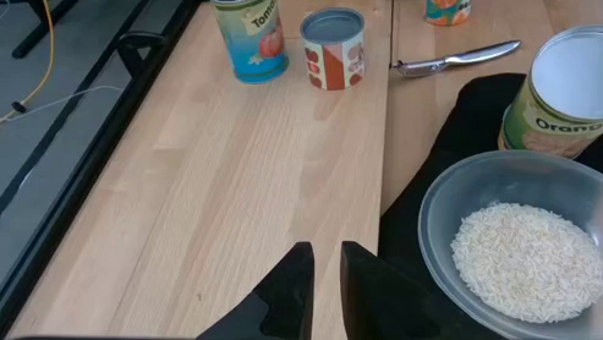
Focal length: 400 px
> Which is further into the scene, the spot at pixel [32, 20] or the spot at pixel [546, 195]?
The spot at pixel [32, 20].
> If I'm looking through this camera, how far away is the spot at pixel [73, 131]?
2009 millimetres.
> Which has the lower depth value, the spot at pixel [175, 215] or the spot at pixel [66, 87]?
The spot at pixel [175, 215].
